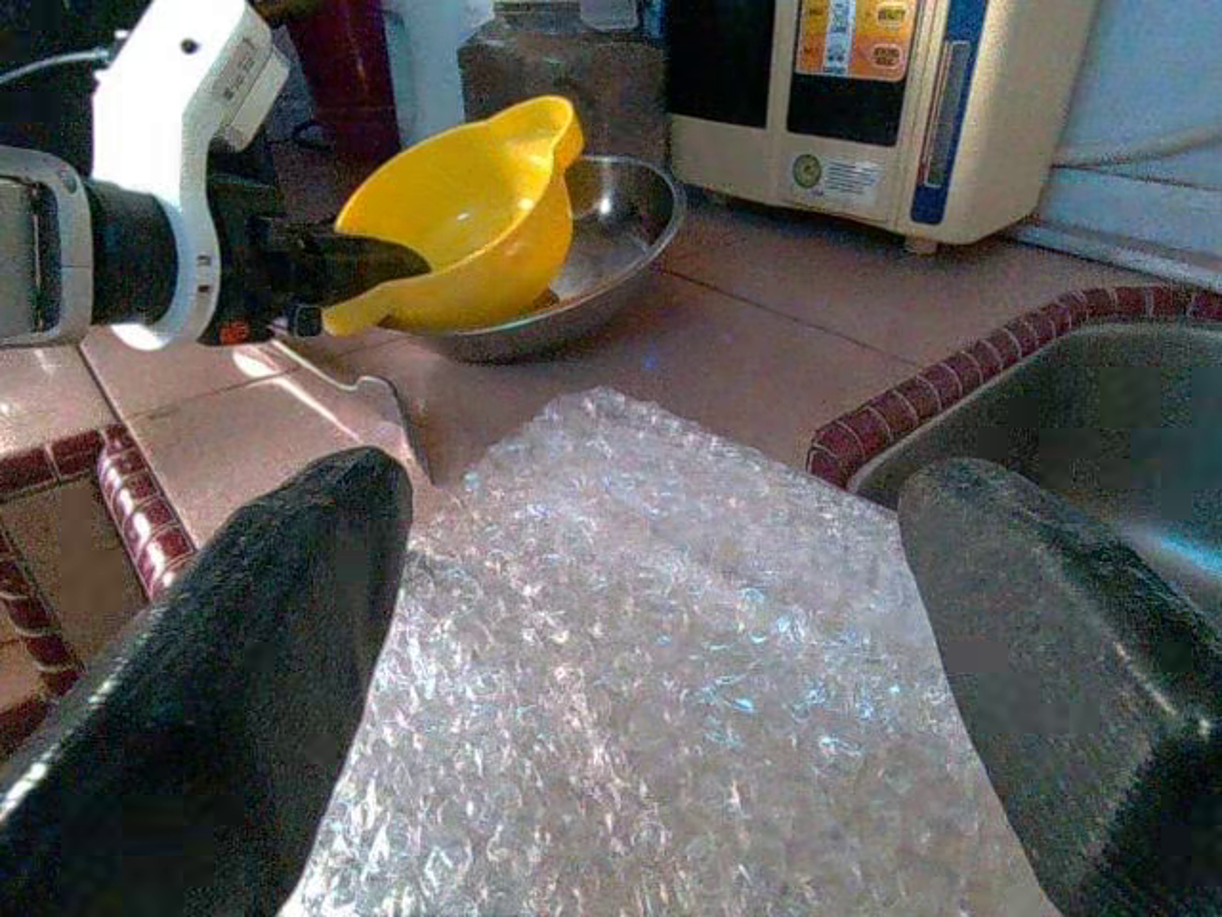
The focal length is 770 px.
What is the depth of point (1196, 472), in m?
0.415
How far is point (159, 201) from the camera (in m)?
0.257
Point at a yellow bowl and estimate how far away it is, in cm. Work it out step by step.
Pixel: (470, 213)
Endpoints: (339, 220), (570, 212)
Size in the image = sqrt((570 - 339)^2 + (220 - 212)^2) = 231 px
Physical size ≈ 10.7 cm
Depth = focal length * physical size / size in the image = 770 * 10.7 / 231 = 35.7 cm
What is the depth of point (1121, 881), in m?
0.061
